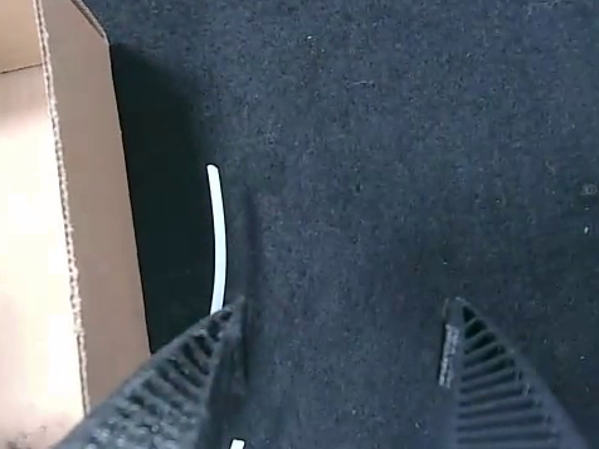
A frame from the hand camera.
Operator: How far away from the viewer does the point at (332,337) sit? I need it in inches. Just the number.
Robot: 6.8
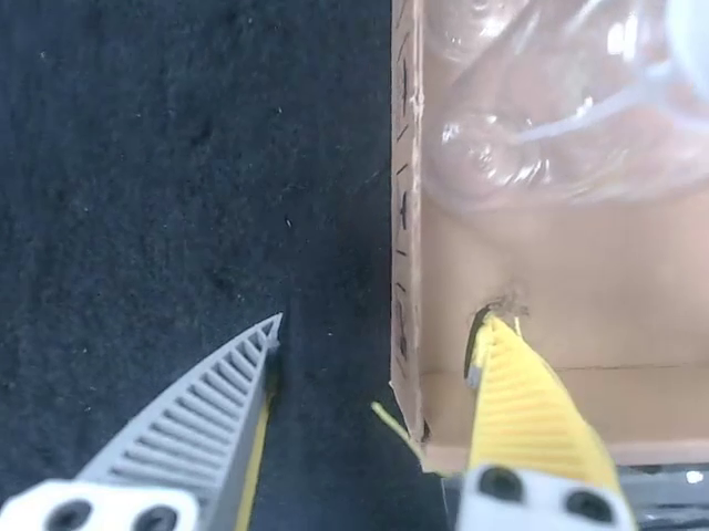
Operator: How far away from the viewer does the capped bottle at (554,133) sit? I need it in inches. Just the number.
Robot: 5.9
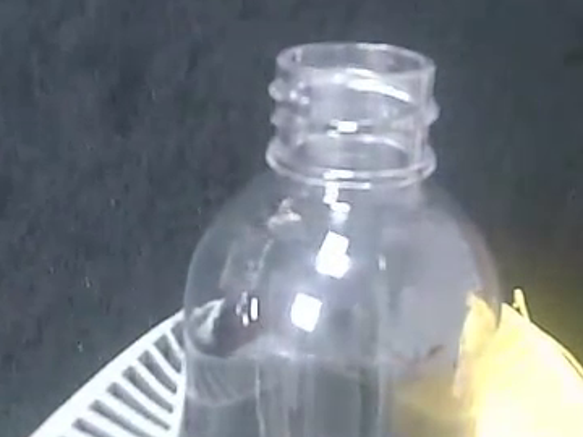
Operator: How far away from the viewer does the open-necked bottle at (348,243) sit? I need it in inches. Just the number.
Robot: 4.0
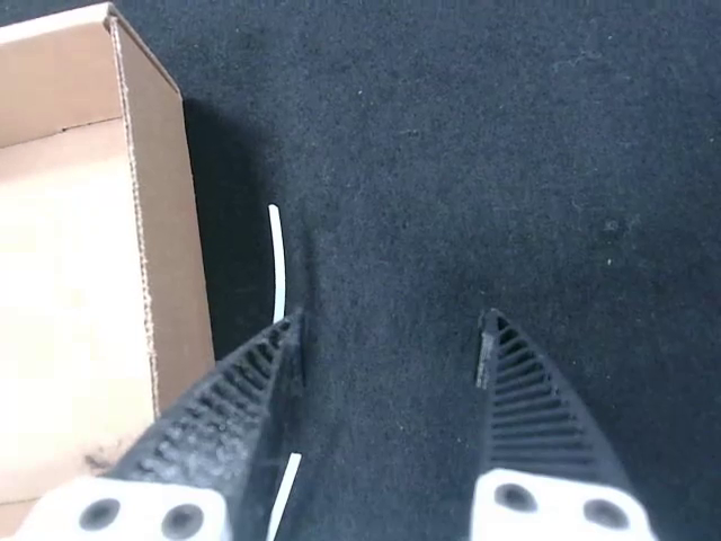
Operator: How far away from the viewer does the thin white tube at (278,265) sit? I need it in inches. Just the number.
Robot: 7.3
